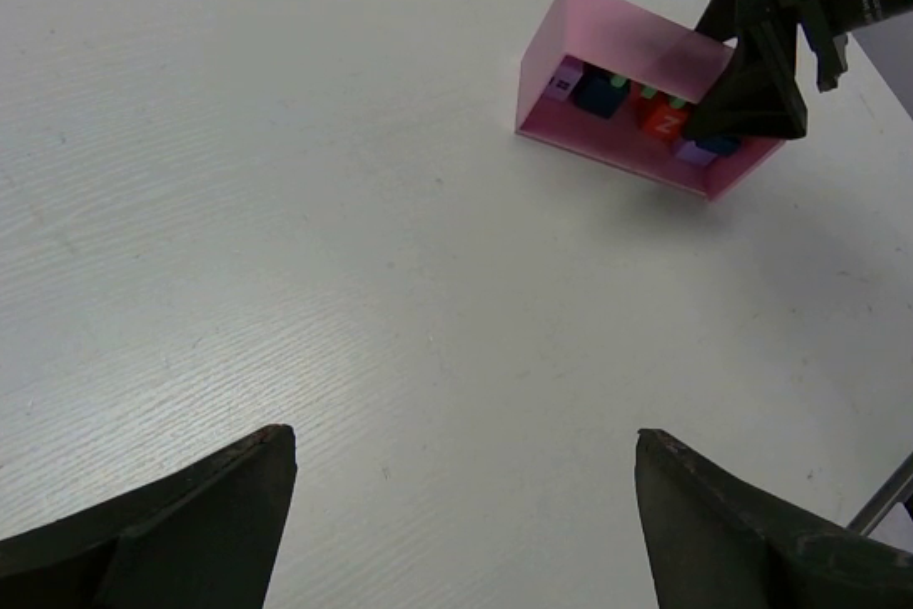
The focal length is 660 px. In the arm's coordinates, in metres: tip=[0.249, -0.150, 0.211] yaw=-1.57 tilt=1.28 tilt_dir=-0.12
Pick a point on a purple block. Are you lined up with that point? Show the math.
Purple block: pixel (566, 77)
Going straight down, the gripper lands at: (317, 537)
Error right in the image ~ 0.126 m
Error up in the image ~ 0.302 m
Image right, in the arm's axes = (cos(yaw), sin(yaw)) = (cos(-1.57), sin(-1.57)) = (0.001, -1.000)
Image up, in the arm's axes = (-sin(yaw), cos(yaw)) = (1.000, 0.001)
Move = error right * image right + error up * image up = 0.126 * (0.001, -1.000) + 0.302 * (1.000, 0.001) = (0.302, -0.126) m
New position = tip + move = (0.249, -0.150) + (0.302, -0.126) = (0.551, -0.276) m
Length of the move = sqrt(0.302**2 + (-0.126)**2) = 0.327 m
Lined up (within 0.02 m)? 0.327 >= 0.02, so no
